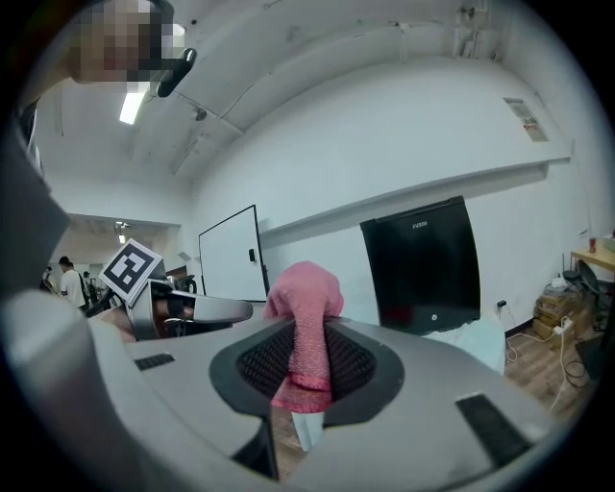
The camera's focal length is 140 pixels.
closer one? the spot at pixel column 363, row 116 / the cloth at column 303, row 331 The cloth at column 303, row 331 is in front.
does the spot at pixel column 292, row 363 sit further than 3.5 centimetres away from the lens Yep.
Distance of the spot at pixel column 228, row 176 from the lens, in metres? Estimated at 1.719 metres.
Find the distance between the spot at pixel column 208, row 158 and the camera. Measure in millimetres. Looks like 1957 millimetres.
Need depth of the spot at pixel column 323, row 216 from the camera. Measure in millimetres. 1234 millimetres or so.
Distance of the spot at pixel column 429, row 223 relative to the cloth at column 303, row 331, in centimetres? I'd say 53.4 centimetres.
